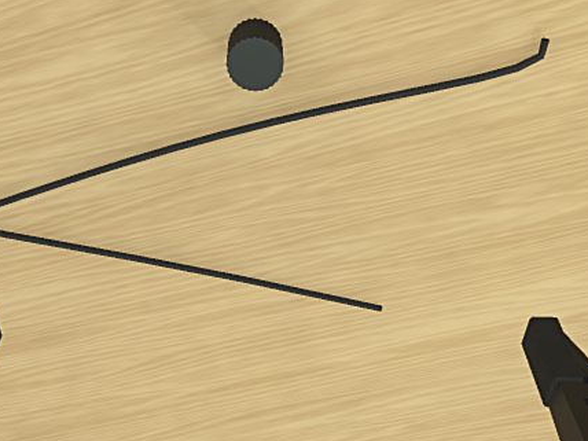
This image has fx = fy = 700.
Need to know how much deeper the spot at (528,133) is than the cap at (254,55).
4.8 cm.
what's the real distance the cap at (254,55) to the spot at (366,313)
16.2 cm.
How far into the scene is the spot at (375,121), counting from the camera?
30.3 cm.
